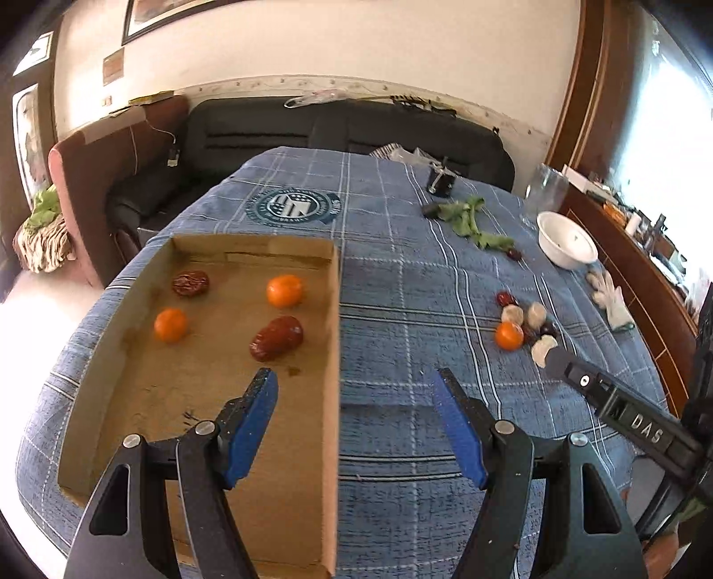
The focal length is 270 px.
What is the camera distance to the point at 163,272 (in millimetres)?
257

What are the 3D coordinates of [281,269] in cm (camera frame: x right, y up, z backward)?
(-8.3, 3.4, -29.9)

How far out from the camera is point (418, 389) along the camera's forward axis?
22.4 centimetres

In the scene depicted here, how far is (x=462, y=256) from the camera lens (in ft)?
1.19

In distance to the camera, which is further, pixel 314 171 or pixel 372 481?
pixel 314 171

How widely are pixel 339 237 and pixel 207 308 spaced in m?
0.20

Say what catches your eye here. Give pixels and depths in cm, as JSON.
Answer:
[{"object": "blue checked tabletop", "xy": [401, 276], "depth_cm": 32.0}]

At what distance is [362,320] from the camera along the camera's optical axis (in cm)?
27.2

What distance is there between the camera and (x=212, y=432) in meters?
0.07

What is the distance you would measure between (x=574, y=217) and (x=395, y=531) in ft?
4.17

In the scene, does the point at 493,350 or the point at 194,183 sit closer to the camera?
the point at 493,350

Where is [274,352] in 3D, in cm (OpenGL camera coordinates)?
(-6.4, -4.2, -21.0)

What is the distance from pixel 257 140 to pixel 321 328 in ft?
4.44

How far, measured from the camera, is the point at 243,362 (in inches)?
8.36

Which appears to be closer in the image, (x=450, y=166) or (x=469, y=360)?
(x=469, y=360)

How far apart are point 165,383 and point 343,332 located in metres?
0.17

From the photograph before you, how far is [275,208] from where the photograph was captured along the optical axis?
40.6cm

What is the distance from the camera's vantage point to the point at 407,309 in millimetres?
290
